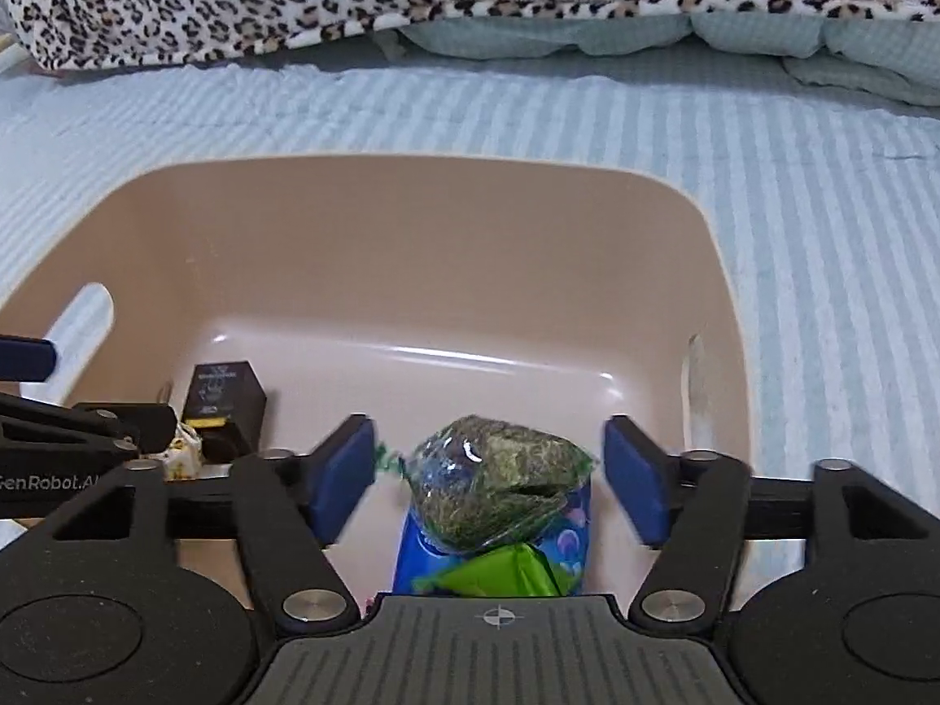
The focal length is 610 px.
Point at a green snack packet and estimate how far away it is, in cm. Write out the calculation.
Pixel: (490, 483)
Edges: (431, 539), (536, 430)
Size in pixels = √((536 - 431)² + (539 - 430)²) = 151 px
Real size ≈ 5.7 cm
Depth = focal length · real size / size in pixels = 610 · 5.7 / 151 = 23.0 cm
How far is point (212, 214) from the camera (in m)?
0.300
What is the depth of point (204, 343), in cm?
33.9
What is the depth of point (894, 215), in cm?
39.3
